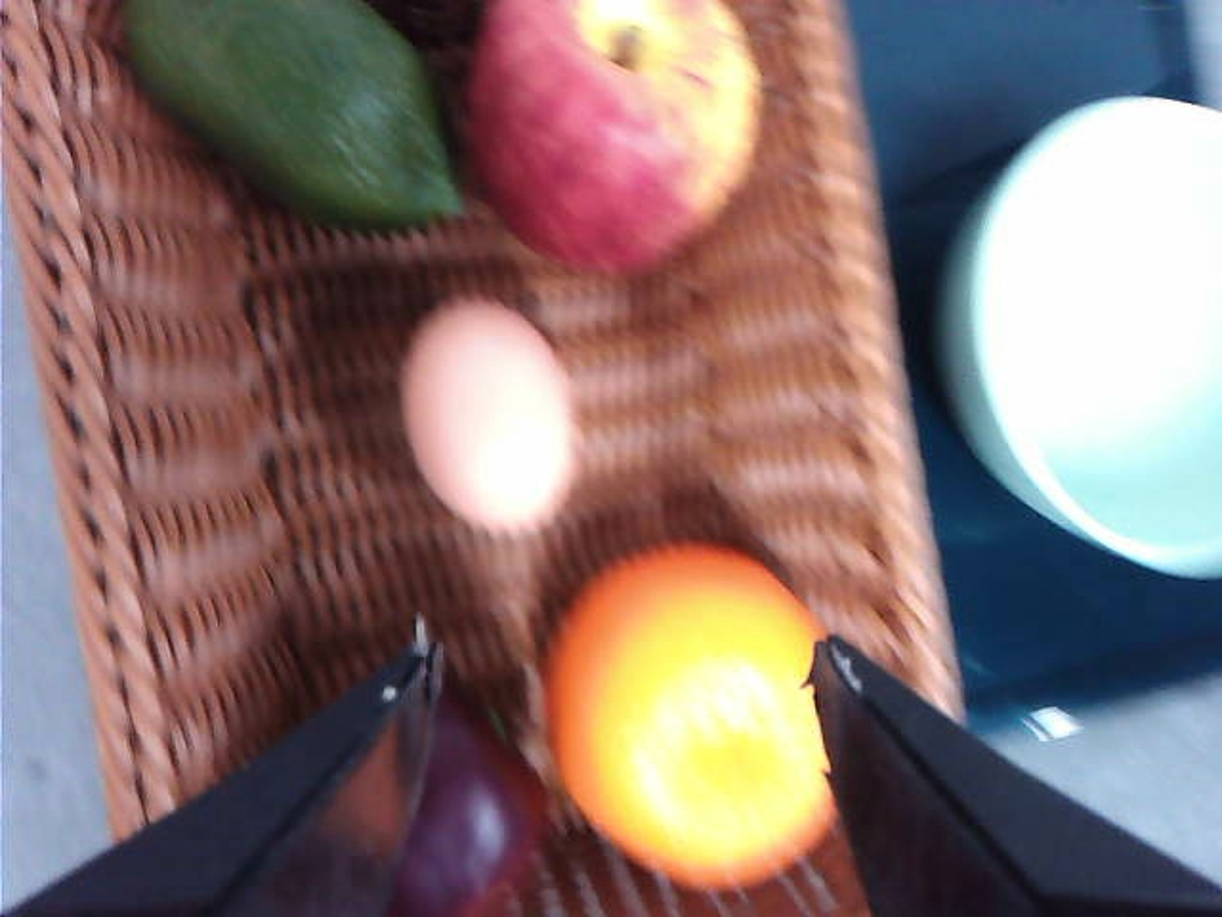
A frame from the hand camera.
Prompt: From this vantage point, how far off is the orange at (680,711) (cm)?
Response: 20.4 cm

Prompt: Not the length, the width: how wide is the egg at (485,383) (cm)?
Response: 4.2 cm

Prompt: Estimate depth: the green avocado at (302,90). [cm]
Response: 19.3 cm

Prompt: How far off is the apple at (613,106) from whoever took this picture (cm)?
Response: 19.2 cm

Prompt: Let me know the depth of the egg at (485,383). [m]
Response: 0.214 m

